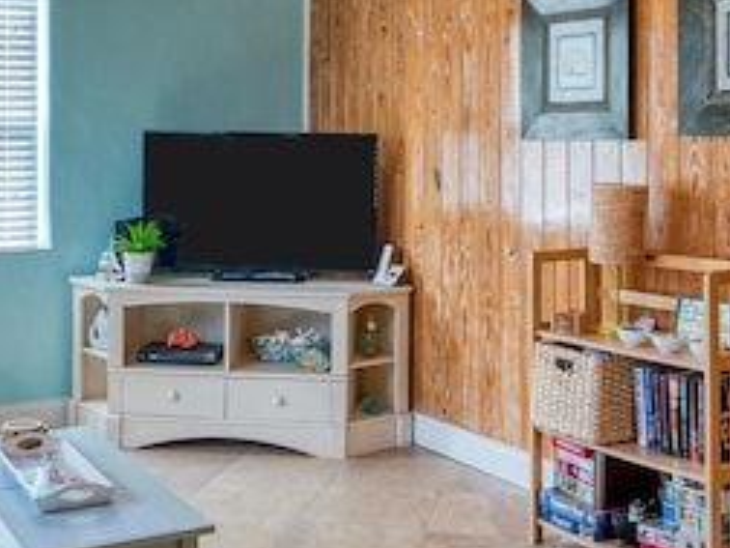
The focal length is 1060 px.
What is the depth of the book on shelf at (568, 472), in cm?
342.7
